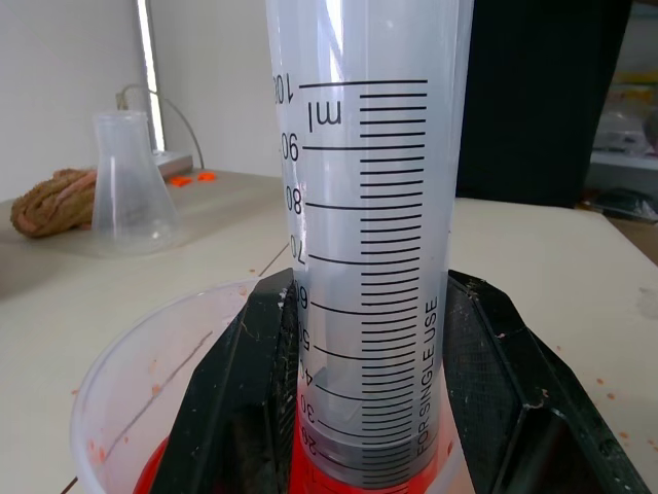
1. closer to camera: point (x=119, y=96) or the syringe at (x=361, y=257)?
the syringe at (x=361, y=257)
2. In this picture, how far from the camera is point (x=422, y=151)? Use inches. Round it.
3 in
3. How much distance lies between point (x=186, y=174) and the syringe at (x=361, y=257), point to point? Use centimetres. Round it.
68 cm
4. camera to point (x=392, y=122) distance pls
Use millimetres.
69 mm
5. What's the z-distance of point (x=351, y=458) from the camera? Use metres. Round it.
0.09 m
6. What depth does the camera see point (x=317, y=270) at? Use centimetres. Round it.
8 cm
